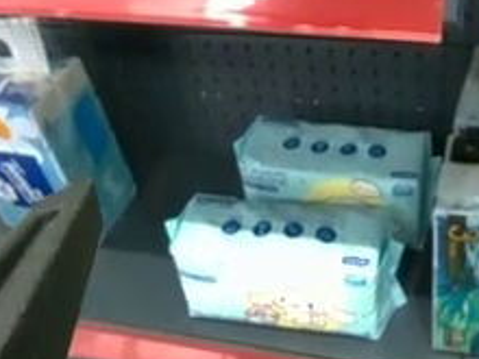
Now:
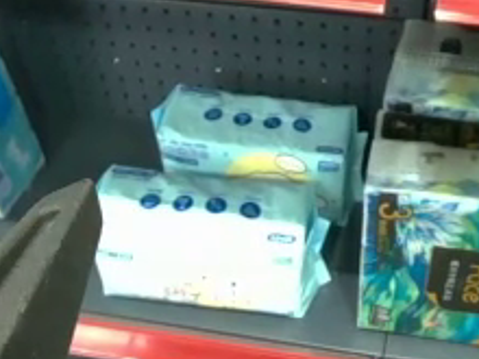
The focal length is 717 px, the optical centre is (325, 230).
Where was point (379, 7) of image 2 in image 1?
[437, 37]
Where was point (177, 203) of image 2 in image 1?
[256, 228]
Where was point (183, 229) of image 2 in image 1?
[263, 253]
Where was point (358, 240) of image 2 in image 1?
[430, 262]
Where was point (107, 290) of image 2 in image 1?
[192, 312]
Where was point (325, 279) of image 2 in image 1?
[401, 302]
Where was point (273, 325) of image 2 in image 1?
[351, 346]
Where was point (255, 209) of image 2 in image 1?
[331, 234]
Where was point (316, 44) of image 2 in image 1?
[390, 73]
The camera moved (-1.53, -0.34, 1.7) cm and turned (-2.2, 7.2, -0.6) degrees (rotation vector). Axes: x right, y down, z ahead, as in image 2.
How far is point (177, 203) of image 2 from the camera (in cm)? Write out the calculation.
Same point in image 1: (256, 228)
Lens distortion: small
Without the rotation = (256, 228) rotated by (2.2, -7.2, 0.6) degrees = (164, 199)
Shift in x = 164 − 177 = -13 px
Pixels from centre = 164 − 325 = -161 px
Depth = (focal length × move right − pixels from centre × move ahead) ÷ shift = (717 × (-1.53) − (-161) × 1.7) ÷ (-13) = (-1097.01 − (-273.7)) ÷ (-13) = -823.31 ÷ (-13) = 63.3 cm
